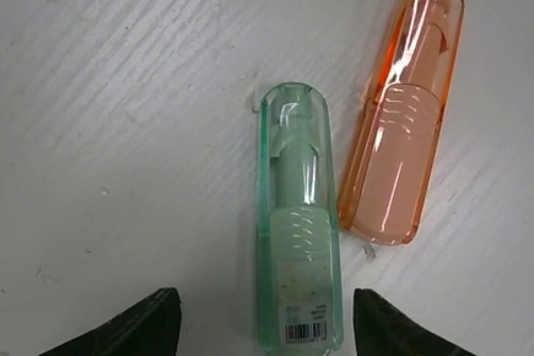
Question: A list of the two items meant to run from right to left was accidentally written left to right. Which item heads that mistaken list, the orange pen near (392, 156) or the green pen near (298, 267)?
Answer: The green pen.

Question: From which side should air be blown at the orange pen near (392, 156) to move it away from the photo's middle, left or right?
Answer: Left.

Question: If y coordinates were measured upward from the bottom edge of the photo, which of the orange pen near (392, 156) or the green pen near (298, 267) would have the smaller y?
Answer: The green pen.

